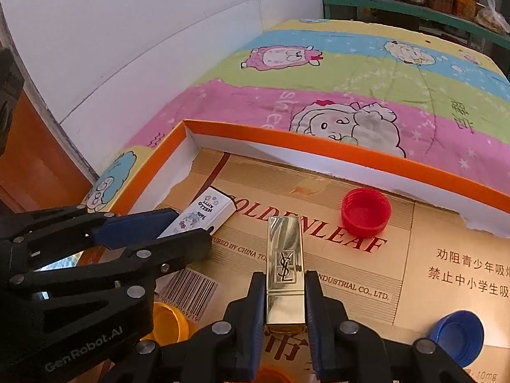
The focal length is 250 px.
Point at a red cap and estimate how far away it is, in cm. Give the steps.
Position in the image: (365, 207)
Edges: (341, 212), (391, 212)
Size in the image = 391 - 341 = 50 px
Physical size ~ 3.0 cm
Distance from the camera = focal length * physical size / size in the image = 250 * 3.0 / 50 = 15.0 cm
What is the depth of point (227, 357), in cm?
6.9
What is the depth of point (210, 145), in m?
0.197
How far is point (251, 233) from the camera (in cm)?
15.3
